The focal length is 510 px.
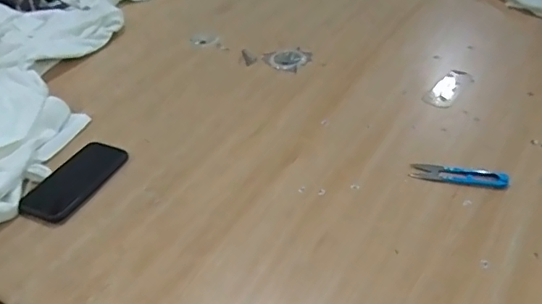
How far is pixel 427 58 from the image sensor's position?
2.967 feet

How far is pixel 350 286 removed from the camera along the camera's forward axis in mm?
558

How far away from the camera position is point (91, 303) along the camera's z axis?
56.4cm

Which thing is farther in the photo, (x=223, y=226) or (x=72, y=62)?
(x=72, y=62)

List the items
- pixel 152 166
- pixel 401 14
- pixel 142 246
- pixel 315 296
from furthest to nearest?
pixel 401 14
pixel 152 166
pixel 142 246
pixel 315 296

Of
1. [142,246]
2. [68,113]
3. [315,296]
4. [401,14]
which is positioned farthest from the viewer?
[401,14]

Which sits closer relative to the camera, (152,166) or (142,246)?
(142,246)

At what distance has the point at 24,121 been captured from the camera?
0.772 m

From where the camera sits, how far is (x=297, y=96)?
0.841 metres

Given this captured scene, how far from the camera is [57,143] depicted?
31.12 inches

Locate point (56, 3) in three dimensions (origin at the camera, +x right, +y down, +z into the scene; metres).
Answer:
(-0.485, -0.336, 1.161)

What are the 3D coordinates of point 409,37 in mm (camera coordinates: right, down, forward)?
(248, -206, 918)

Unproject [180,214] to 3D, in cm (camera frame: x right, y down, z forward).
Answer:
(-11.8, 8.1, 66.5)

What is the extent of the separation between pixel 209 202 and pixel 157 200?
0.234 ft

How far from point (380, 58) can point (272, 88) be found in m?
0.195

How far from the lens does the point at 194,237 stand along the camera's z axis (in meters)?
0.632

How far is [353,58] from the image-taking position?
884mm

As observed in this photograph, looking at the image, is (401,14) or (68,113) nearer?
(68,113)

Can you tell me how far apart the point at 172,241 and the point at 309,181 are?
196 millimetres

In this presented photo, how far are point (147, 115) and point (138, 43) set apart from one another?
286 mm

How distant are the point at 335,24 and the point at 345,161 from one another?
1.214 feet

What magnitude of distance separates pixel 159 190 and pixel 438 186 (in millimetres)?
373

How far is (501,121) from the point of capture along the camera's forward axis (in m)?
0.735
